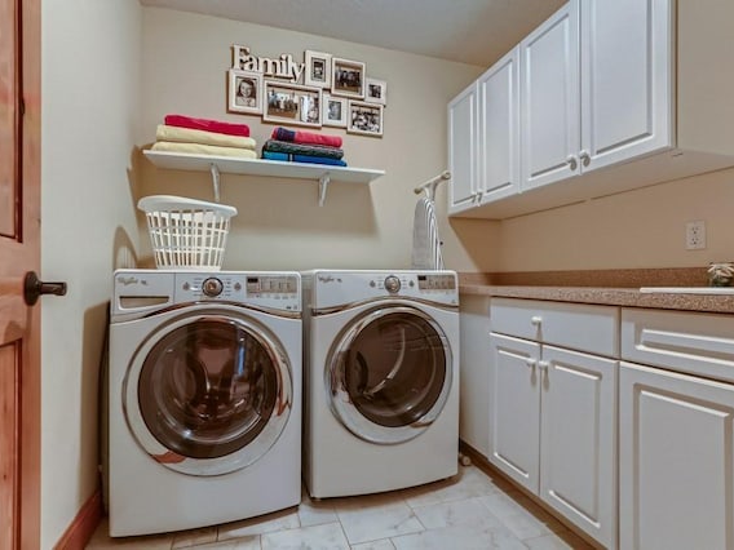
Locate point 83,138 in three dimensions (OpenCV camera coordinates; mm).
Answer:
(-989, -475, 1412)

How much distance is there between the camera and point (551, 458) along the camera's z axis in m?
1.51

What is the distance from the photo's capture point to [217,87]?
2.19 m

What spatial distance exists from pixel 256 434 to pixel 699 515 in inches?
53.7

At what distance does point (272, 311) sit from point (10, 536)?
928mm

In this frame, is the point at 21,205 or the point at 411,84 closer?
the point at 21,205

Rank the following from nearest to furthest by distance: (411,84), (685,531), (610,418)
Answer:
(685,531), (610,418), (411,84)

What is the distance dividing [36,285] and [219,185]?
4.72 feet

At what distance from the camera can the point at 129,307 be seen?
1432 millimetres

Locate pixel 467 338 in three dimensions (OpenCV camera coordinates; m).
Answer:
(0.51, 0.32, 2.07)

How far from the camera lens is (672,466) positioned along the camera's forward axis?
110cm

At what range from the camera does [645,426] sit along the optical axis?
1.17m

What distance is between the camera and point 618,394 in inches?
49.6

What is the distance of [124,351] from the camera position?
1419 millimetres

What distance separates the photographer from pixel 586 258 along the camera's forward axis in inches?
79.9

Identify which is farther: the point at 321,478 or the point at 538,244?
the point at 538,244

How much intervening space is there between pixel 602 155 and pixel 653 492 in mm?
1110

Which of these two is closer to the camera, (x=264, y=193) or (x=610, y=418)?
(x=610, y=418)

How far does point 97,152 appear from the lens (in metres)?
1.54

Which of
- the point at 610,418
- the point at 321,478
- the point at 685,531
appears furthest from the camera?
the point at 321,478

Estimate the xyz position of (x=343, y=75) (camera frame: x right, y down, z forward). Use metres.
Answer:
(-0.14, -1.16, 2.38)

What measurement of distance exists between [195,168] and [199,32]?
0.74 meters

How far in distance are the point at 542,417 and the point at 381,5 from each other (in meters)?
2.05
